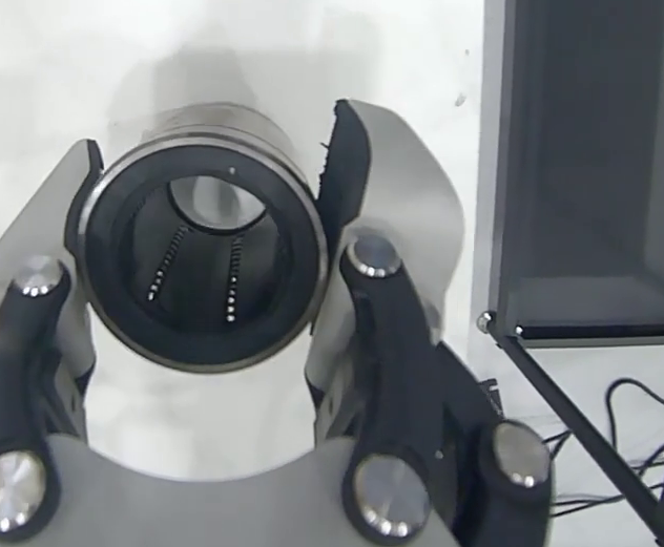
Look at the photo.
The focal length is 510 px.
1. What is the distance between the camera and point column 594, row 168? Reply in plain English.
Point column 594, row 168 has a depth from the camera of 80.2 centimetres.
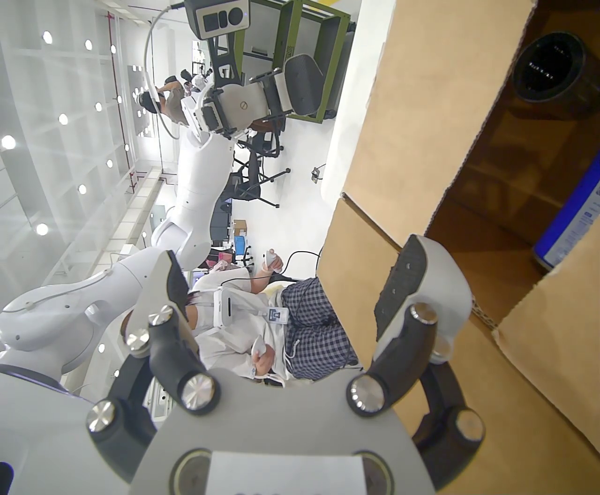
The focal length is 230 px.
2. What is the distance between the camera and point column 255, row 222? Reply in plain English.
Point column 255, row 222 has a depth from the camera of 394.7 centimetres.
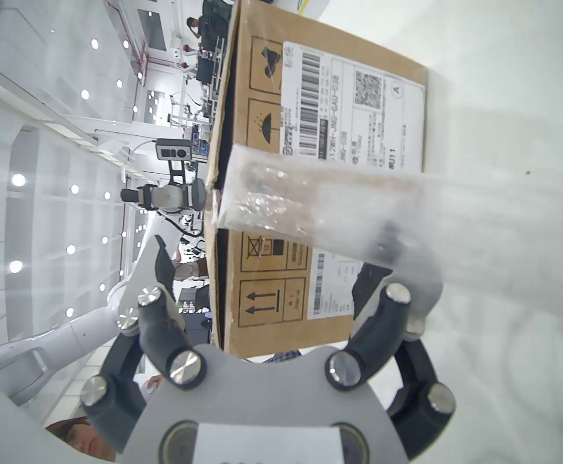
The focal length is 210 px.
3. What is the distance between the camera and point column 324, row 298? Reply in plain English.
Point column 324, row 298 has a depth from the camera of 15.1 centimetres.
